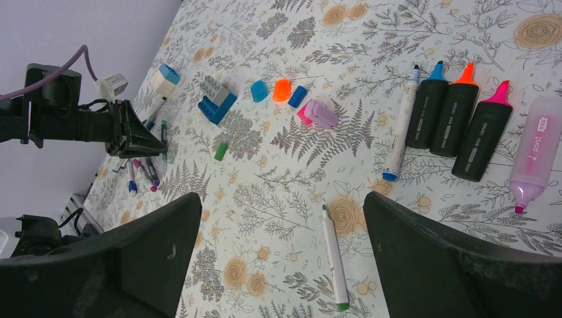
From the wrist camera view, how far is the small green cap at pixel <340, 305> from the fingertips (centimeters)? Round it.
approx. 19 centimetres
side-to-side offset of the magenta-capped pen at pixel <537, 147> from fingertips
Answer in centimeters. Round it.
right 21 centimetres
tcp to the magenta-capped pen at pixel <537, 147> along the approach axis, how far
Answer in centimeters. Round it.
approx. 8 centimetres
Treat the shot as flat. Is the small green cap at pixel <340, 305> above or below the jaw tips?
below
